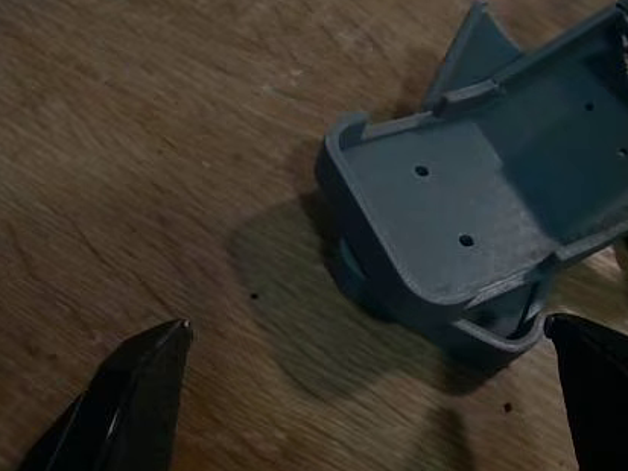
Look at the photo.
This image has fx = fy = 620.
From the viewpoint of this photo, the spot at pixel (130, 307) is 0.119 m away.
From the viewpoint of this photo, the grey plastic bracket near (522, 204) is 0.132 m away.
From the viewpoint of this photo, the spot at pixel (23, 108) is 0.138 m away.
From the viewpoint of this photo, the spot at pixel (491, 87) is 0.141 m away.
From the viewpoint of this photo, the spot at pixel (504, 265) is 0.124 m away.
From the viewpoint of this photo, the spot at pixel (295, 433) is 0.113 m away.
